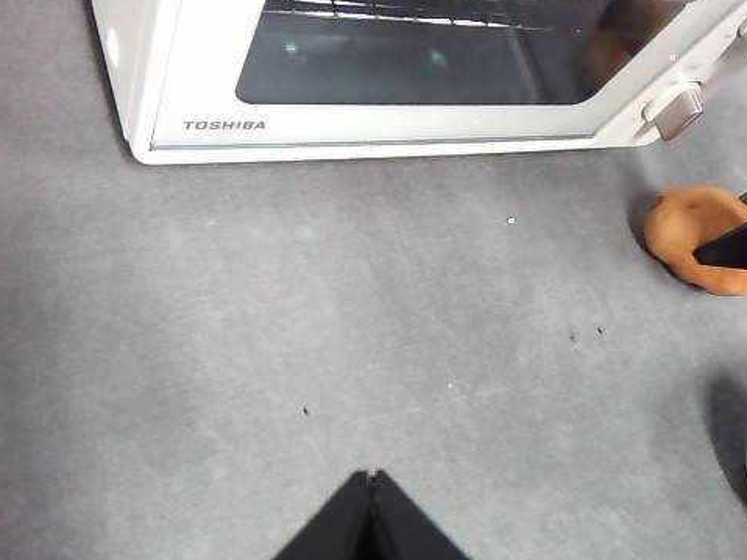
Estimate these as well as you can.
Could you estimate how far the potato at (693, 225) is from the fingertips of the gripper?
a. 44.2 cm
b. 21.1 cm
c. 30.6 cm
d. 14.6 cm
a
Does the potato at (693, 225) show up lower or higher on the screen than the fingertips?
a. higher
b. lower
a
